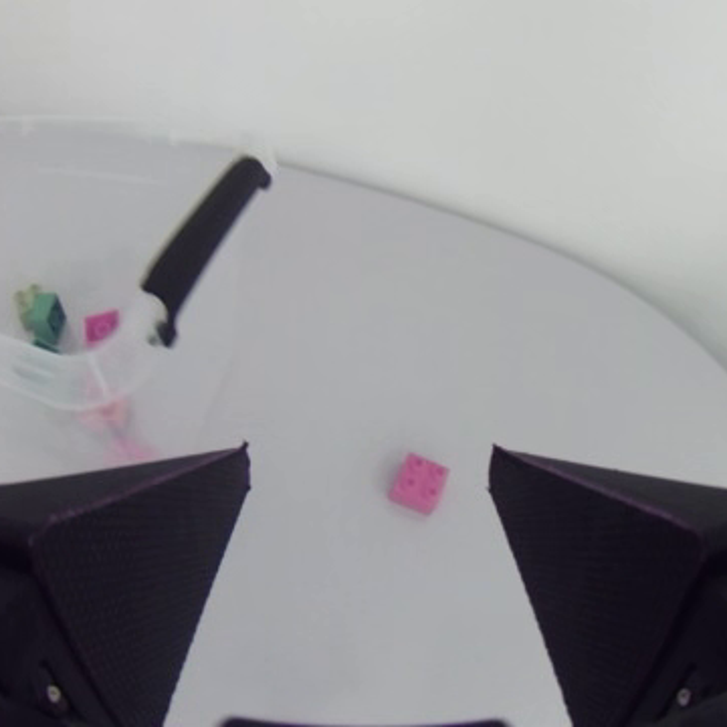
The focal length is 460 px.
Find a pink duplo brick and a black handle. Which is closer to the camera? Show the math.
Pink duplo brick: at (423, 475), depth ≈ 30.3 cm
Black handle: at (176, 271), depth ≈ 15.8 cm
Depths: 15.8 < 30.3
Answer: black handle
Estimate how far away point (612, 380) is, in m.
0.414
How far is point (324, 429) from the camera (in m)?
0.329
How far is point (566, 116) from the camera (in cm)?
43.1
